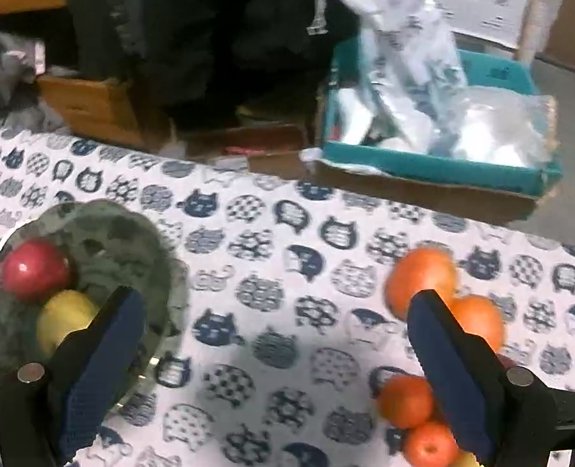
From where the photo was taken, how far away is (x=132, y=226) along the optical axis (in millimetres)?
403

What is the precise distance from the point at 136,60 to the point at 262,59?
0.228m

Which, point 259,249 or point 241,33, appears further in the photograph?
point 241,33

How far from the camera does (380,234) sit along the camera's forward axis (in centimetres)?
38.4

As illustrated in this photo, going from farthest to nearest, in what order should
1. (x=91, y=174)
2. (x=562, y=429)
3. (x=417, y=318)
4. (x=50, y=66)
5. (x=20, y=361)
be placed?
(x=50, y=66) > (x=91, y=174) > (x=20, y=361) > (x=417, y=318) > (x=562, y=429)

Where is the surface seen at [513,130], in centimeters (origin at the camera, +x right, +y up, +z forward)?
(31.8, 13.6, 47.3)

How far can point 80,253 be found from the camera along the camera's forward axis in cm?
39.6

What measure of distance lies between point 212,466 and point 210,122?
762 mm

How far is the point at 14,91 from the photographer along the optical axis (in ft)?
2.542

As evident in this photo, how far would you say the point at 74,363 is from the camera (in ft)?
0.254

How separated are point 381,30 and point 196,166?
0.287 metres

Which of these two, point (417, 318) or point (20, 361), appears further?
point (20, 361)

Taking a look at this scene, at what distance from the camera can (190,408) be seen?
286 mm

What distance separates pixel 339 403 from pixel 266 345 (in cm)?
7.9

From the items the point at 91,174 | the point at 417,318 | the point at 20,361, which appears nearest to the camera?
the point at 417,318

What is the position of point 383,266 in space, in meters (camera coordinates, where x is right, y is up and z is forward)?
(0.092, -0.033, 0.372)

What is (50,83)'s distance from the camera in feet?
2.719

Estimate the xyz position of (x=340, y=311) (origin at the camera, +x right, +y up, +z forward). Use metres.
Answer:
(0.048, -0.071, 0.348)

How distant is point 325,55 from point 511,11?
358 millimetres

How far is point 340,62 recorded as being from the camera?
22.82 inches

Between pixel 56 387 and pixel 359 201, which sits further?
pixel 359 201

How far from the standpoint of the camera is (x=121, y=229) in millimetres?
403

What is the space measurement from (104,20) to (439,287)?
63.1 centimetres
